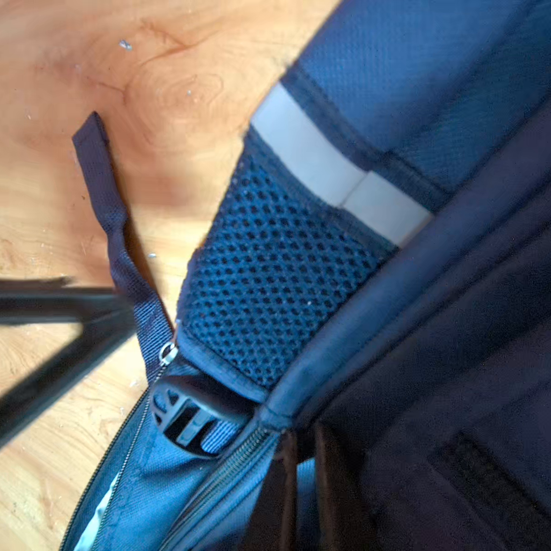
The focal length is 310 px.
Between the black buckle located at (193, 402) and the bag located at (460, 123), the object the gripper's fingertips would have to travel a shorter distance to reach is the black buckle.
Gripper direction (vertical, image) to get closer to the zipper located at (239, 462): down.
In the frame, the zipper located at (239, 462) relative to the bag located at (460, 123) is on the left.
